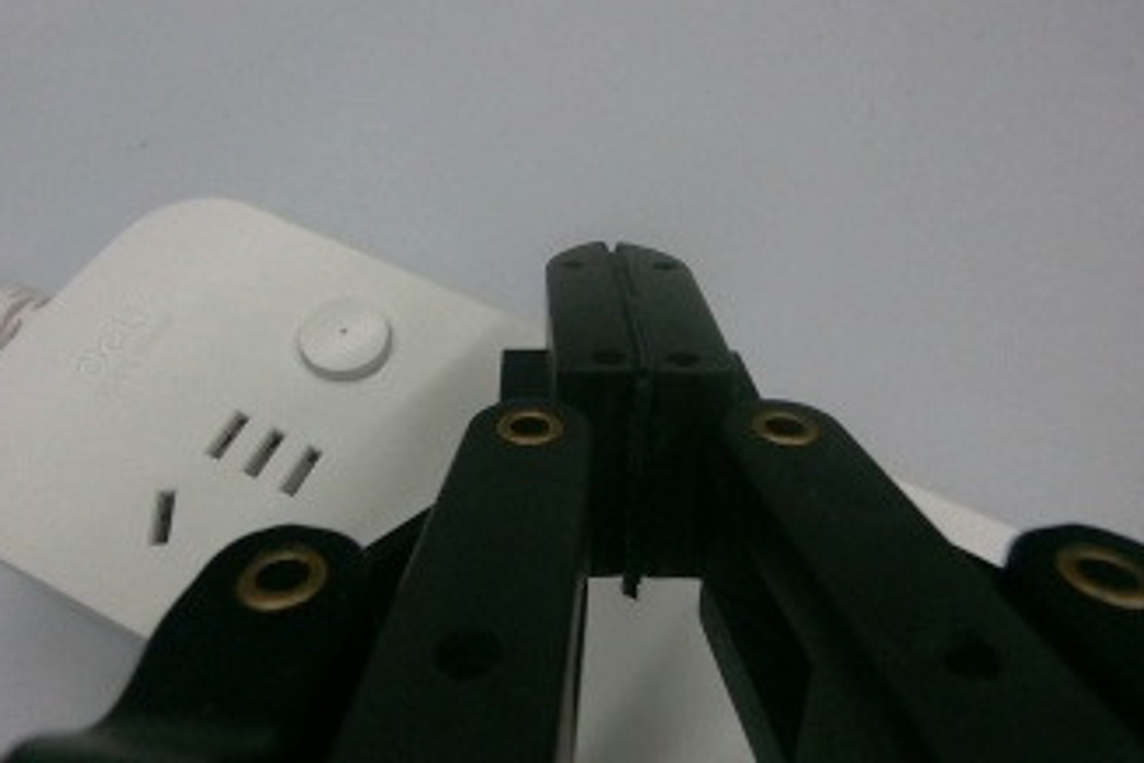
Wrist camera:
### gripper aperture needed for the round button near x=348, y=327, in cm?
1.4 cm

